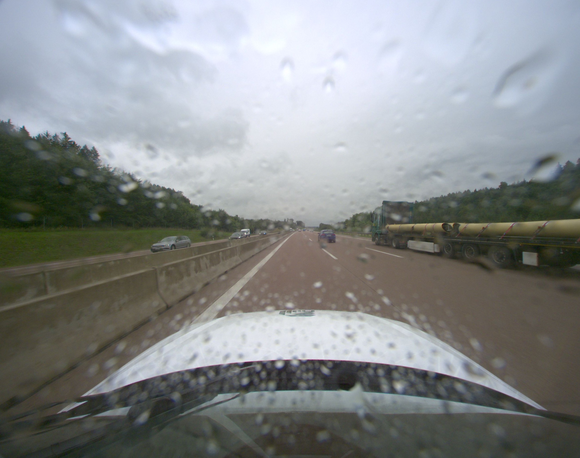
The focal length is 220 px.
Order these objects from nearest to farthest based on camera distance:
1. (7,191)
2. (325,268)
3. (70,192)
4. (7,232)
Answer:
(325,268)
(7,232)
(7,191)
(70,192)

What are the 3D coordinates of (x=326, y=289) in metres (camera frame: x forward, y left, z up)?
(5.49, -0.81, -1.55)

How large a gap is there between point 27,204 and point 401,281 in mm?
42553

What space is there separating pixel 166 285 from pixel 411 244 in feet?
47.1

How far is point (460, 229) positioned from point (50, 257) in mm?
34762

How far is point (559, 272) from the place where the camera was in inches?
277

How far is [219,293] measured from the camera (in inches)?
208

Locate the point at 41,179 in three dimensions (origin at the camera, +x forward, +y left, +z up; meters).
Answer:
(29.18, 33.89, 6.36)

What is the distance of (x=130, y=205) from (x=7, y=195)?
17.2m

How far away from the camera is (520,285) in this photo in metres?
5.57

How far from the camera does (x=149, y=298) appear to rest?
3.96 metres

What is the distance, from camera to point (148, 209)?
53.0m

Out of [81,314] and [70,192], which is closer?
[81,314]

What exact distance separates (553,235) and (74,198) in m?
46.4

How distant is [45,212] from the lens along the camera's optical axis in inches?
1182

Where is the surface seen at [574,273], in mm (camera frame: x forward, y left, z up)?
(6793, -8778, -1414)

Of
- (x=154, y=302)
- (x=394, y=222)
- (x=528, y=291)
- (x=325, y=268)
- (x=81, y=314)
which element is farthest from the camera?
(x=394, y=222)

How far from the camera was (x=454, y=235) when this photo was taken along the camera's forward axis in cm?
1088

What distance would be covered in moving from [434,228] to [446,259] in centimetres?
223

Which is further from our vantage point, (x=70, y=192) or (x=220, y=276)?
(x=70, y=192)

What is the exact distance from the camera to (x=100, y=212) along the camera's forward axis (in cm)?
3609

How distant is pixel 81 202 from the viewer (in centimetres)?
3252
